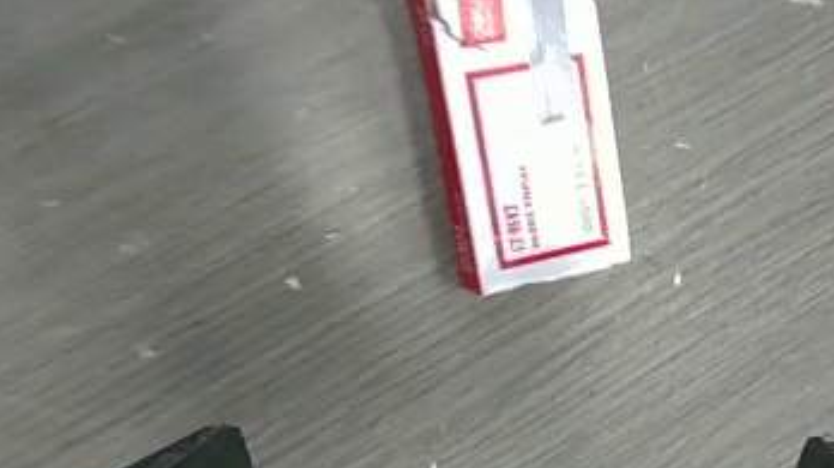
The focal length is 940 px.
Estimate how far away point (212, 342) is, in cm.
20.5
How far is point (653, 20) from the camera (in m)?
0.222
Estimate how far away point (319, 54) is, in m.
0.200
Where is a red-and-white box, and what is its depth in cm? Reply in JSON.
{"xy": [509, 30], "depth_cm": 19.7}
